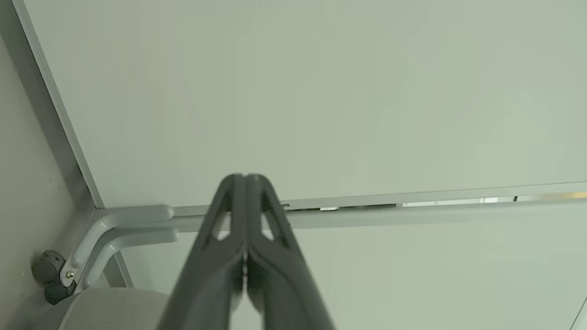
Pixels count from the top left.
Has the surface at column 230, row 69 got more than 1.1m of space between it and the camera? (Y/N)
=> N
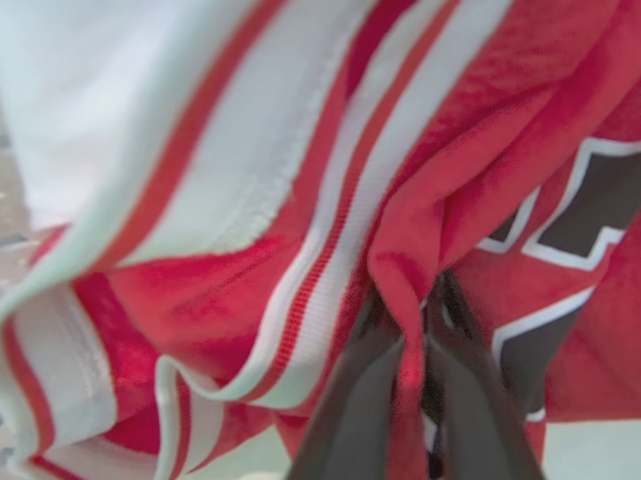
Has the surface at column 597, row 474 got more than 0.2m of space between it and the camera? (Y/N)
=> N
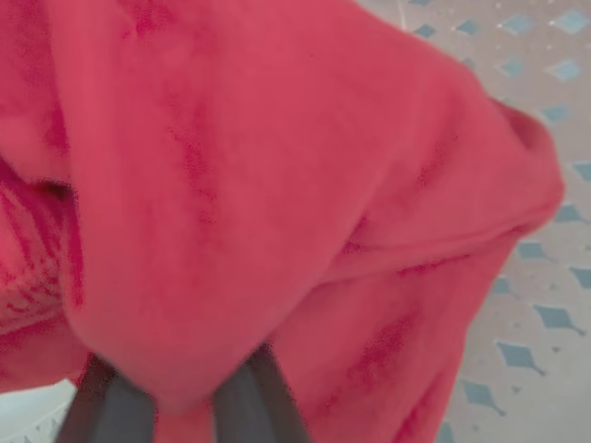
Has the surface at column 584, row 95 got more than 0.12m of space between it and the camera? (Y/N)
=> Y
